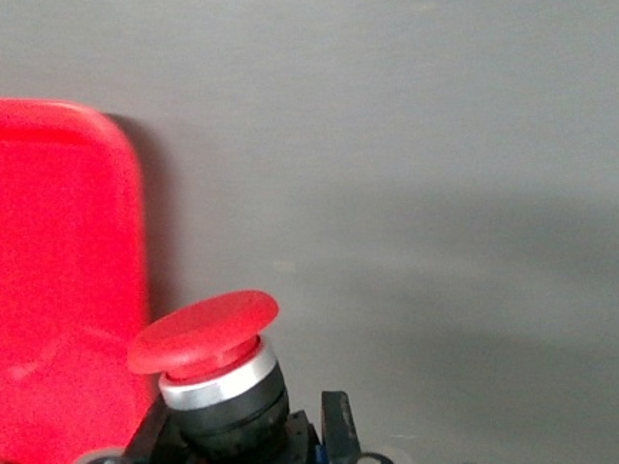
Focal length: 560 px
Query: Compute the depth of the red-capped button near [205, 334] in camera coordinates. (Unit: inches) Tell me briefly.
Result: Estimated at 4.9 inches.
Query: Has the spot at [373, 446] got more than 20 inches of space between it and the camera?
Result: no
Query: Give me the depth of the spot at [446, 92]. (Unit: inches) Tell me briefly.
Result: The depth is 10.1 inches.
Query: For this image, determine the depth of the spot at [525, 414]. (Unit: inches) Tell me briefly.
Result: 11.5 inches or so.
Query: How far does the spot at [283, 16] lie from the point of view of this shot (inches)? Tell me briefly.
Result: Approximately 10.2 inches.
